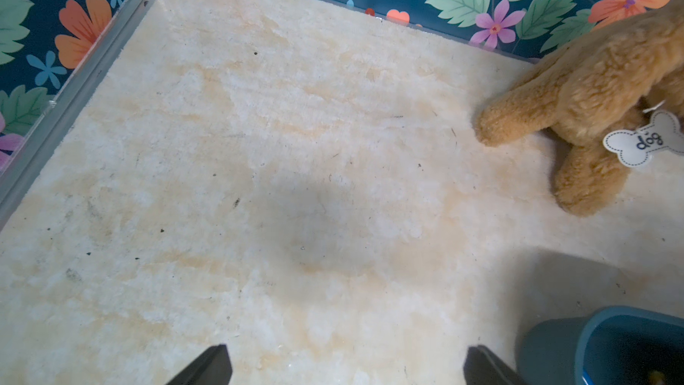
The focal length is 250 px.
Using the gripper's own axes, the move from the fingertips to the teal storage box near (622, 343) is 23.8 cm right, 10.9 cm down and 9.0 cm forward.
